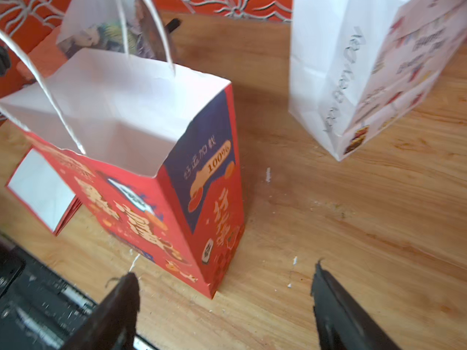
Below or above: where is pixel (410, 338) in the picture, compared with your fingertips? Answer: Below
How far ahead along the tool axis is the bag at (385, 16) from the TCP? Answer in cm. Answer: 20.7 centimeters
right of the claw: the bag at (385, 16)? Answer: Yes
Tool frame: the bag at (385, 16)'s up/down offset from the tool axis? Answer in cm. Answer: 8.4 centimeters up
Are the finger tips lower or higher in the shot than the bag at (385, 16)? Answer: Lower
